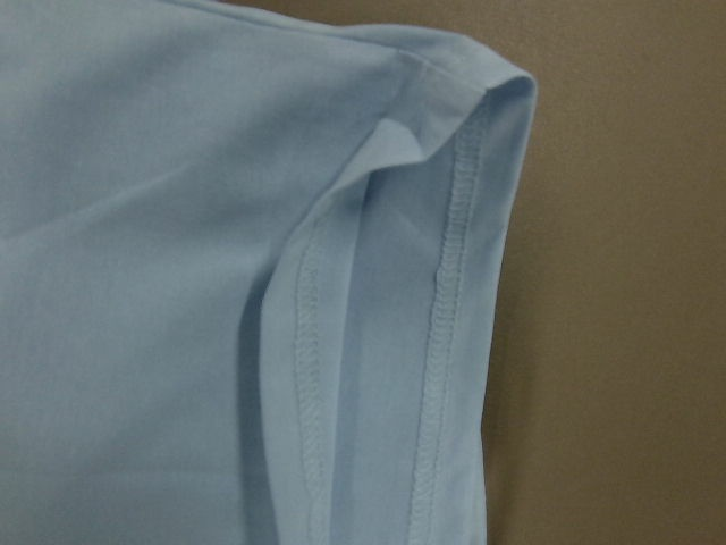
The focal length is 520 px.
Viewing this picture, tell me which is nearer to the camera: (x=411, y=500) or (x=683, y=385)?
(x=411, y=500)

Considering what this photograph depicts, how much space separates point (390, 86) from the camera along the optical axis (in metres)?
0.17

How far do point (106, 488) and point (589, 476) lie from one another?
157 millimetres

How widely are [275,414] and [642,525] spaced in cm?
13.6

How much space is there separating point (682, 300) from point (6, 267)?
0.22 meters

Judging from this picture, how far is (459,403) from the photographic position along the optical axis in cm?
17.1

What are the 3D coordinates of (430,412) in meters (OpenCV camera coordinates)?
(0.021, 0.046, 0.170)

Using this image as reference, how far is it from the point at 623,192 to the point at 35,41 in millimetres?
199

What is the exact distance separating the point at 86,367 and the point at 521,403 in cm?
13.8

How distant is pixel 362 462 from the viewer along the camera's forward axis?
0.545 feet

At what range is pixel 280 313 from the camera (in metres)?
0.17

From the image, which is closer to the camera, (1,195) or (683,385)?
(1,195)

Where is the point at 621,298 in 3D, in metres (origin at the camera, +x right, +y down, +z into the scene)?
(0.092, 0.010, 0.187)

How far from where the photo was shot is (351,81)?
170mm

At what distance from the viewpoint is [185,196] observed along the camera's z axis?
16.2 centimetres

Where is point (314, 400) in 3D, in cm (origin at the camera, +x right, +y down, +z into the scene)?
(-1.6, 4.1, 16.5)

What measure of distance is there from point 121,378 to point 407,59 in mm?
135

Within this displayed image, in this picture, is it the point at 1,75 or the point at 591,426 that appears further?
the point at 591,426

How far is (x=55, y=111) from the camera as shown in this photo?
15.7 centimetres

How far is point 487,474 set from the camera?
176 millimetres

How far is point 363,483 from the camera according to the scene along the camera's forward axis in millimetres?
166
